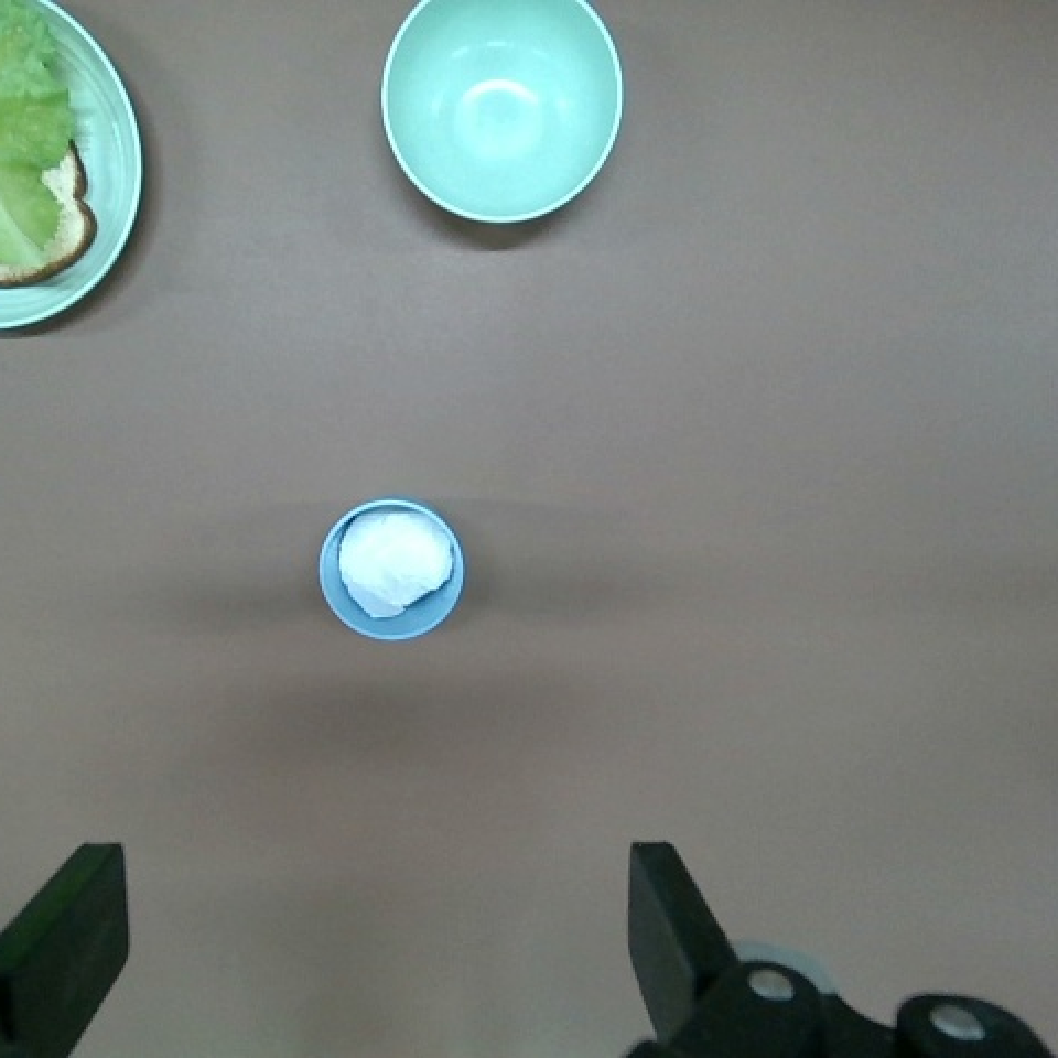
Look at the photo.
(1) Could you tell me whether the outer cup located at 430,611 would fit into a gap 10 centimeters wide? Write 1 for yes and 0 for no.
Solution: 1
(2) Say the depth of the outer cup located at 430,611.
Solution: 50.3 centimeters
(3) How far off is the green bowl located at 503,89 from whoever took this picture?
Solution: 51.7 centimeters
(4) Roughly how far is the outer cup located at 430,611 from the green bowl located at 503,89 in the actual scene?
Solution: 32.0 centimeters
